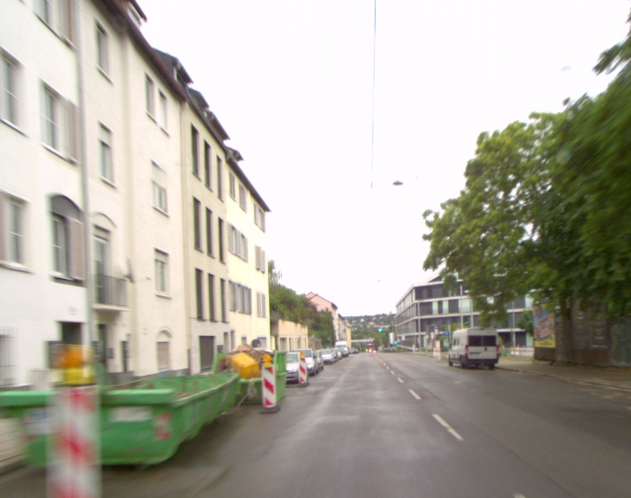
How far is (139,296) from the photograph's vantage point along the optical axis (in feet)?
57.7

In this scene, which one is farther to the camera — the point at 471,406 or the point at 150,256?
the point at 150,256

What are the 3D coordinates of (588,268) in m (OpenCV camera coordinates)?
(11.22, 0.77, 19.36)

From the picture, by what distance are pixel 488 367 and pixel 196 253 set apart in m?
17.2

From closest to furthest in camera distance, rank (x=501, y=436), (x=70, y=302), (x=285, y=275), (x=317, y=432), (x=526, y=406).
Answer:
(x=501, y=436) < (x=317, y=432) < (x=526, y=406) < (x=70, y=302) < (x=285, y=275)

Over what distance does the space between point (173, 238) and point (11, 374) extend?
34.3ft

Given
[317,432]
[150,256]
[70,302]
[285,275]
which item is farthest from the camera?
[285,275]

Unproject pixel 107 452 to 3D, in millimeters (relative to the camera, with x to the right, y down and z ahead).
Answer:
(-2554, 2512, 5956)

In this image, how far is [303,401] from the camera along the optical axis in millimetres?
14692

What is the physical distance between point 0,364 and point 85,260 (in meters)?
4.26

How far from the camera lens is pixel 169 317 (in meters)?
20.1

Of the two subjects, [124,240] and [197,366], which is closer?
[124,240]

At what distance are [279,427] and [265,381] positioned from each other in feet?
12.8

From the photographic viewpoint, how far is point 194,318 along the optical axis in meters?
22.2

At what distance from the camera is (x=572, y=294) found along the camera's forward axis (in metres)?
20.9

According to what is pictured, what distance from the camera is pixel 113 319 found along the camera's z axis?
53.5 ft

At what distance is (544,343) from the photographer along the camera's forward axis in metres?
27.0

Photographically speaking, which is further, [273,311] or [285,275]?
[285,275]

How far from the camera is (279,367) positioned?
14377mm

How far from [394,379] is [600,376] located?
9.53m

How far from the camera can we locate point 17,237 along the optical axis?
41.8ft

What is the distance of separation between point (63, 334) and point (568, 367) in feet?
73.4

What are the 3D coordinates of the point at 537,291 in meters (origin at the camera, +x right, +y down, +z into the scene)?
(10.06, 1.90, 21.42)
